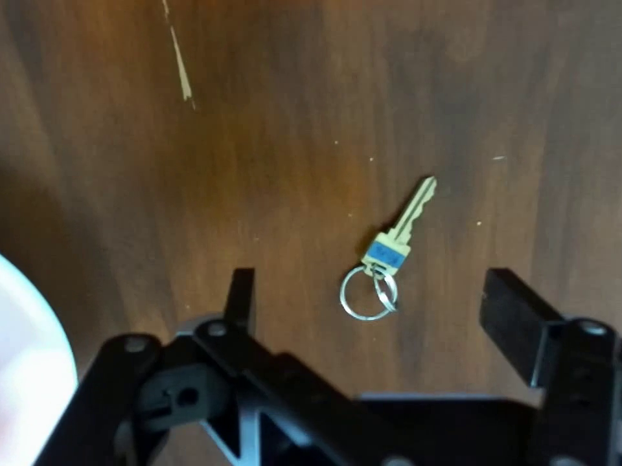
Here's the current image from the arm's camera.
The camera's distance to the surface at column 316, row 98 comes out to 7.1 inches.
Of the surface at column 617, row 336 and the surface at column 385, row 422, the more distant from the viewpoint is the surface at column 617, row 336.
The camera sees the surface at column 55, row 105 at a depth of 6.3 inches.
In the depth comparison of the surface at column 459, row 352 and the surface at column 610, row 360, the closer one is the surface at column 610, row 360.
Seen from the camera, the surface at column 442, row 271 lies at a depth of 8.9 inches.
